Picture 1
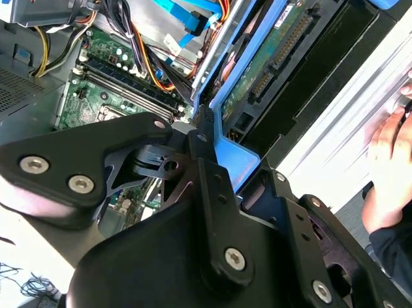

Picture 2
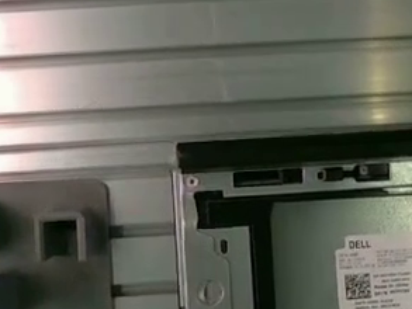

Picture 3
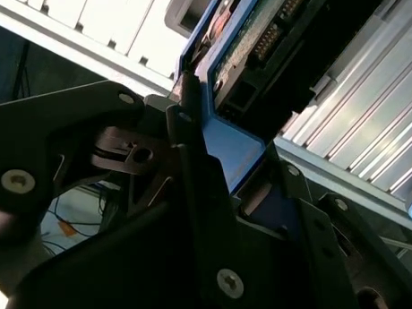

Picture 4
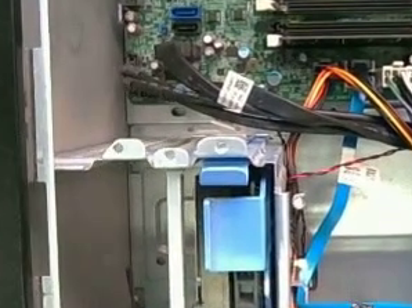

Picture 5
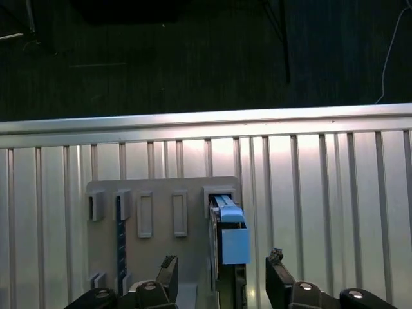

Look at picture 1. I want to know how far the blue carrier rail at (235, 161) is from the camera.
I'd estimate 0.132 meters.

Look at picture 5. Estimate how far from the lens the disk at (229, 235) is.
The camera is 0.192 meters from the disk at (229, 235).

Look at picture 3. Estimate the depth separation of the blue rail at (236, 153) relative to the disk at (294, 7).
0.021 meters farther.

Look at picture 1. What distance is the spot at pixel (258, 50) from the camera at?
The depth is 0.140 meters.

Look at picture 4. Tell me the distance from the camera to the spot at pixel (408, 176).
Maybe 0.335 meters.

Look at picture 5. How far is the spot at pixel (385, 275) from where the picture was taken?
Its depth is about 0.347 meters.

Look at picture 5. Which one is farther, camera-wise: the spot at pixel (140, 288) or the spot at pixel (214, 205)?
It would be the spot at pixel (214, 205).

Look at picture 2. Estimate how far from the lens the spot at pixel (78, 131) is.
Maybe 0.374 meters.

